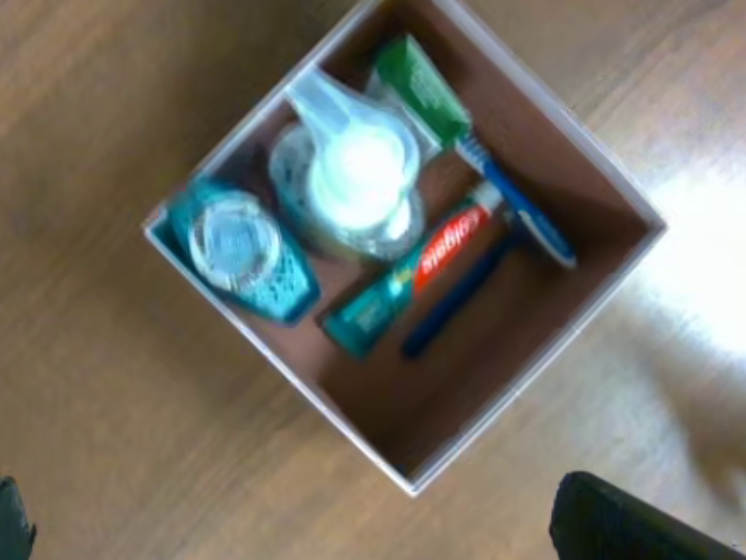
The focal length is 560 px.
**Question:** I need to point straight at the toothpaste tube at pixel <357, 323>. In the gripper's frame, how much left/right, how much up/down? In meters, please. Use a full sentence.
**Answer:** To center the toothpaste tube at pixel <357, 323> on the tool axis, the gripper moves 0.039 m to the right and 0.093 m down.

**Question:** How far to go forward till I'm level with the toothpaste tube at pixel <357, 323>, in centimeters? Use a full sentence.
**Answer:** Measured along the approach axis, the fingertips are short of the toothpaste tube at pixel <357, 323> by 24.5 cm.

